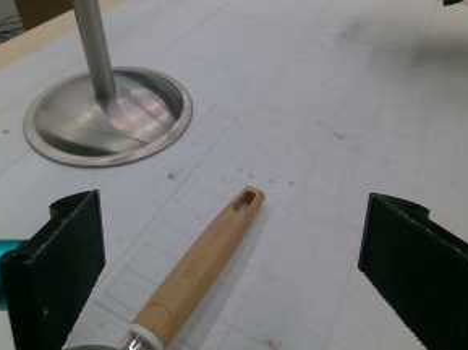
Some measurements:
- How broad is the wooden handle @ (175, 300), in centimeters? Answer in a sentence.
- To fit around the wooden handle @ (175, 300), the fingers should spread 2.1 centimeters.
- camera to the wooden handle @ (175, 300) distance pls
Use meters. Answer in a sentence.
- From the viewpoint of this photo, the wooden handle @ (175, 300) is 0.177 meters away.
